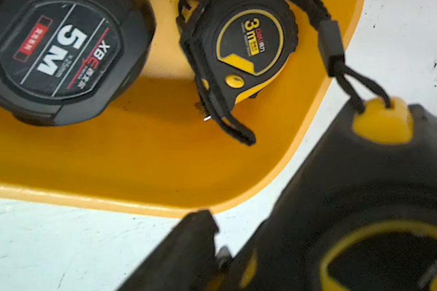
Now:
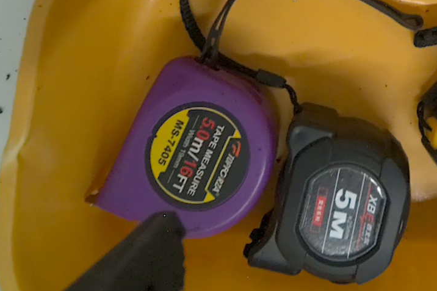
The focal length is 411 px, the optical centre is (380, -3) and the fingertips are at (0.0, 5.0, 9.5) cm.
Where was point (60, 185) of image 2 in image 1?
out of view
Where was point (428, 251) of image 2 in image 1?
[144, 125]
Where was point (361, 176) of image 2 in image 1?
[99, 19]
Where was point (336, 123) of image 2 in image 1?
out of view
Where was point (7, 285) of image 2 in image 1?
out of view
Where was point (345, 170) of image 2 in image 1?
[82, 7]
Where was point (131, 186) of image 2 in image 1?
out of view
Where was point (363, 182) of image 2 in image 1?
[100, 25]
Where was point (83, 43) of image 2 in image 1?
out of view
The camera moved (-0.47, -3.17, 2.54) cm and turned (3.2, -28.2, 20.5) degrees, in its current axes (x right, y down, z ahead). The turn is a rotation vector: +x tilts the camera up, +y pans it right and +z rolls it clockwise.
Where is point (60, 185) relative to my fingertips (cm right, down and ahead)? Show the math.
In image 1: out of view, so can't triangulate
Depth ≈ 17.2 cm
Right of the camera ≈ -13.4 cm
Down from the camera ≈ 7.4 cm
Offset = (right, down, depth) - fingertips = (-13.4, 7.4, 17.2) - (0.0, 5.0, 9.5) = (-13.4, 2.4, 7.7) cm
Between the fingers? no
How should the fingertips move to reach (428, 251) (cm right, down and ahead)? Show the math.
In image 1: (144, 125)
Lens distortion: small, but non-square pixels can throw off triangulation
Depth ≈ 23.2 cm
Right of the camera ≈ 2.7 cm
Down from the camera ≈ 13.4 cm
Offset = (right, down, depth) - fingertips = (2.7, 13.4, 23.2) - (0.0, 5.0, 9.5) = (2.7, 8.4, 13.7) cm
Between the fingers? no
